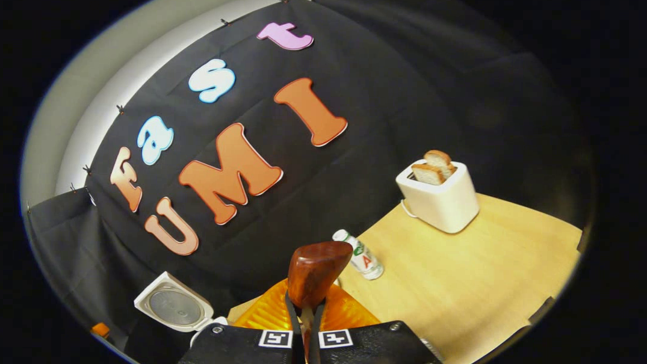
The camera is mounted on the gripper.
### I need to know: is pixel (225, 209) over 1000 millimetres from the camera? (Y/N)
N

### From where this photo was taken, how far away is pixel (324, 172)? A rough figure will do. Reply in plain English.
Maybe 715 millimetres.

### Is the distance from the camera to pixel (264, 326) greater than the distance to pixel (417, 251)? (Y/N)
N

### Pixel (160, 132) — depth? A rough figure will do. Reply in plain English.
Approximately 616 millimetres.

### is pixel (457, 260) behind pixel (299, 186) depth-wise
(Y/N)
N

